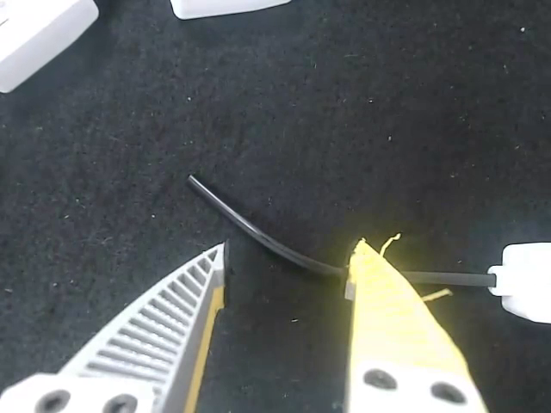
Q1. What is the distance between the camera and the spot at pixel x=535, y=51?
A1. 176 millimetres

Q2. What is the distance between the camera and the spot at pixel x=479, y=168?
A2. 168 millimetres

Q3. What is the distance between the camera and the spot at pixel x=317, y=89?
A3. 167 millimetres

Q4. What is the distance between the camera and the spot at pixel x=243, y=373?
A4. 152 millimetres

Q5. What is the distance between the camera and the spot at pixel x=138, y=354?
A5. 84 millimetres

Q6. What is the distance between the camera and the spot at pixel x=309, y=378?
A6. 154 millimetres

